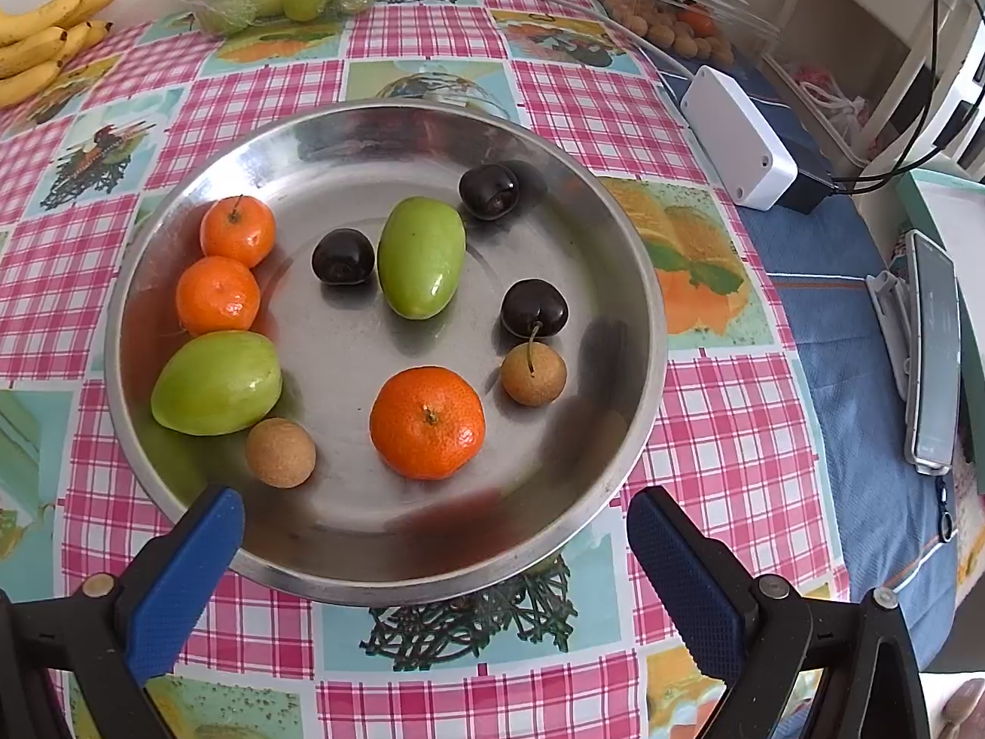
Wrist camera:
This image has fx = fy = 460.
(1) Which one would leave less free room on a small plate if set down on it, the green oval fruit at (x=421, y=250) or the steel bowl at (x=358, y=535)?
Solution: the steel bowl
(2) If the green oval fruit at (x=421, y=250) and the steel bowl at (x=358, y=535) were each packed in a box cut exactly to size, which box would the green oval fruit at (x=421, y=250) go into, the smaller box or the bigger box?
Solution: the smaller box
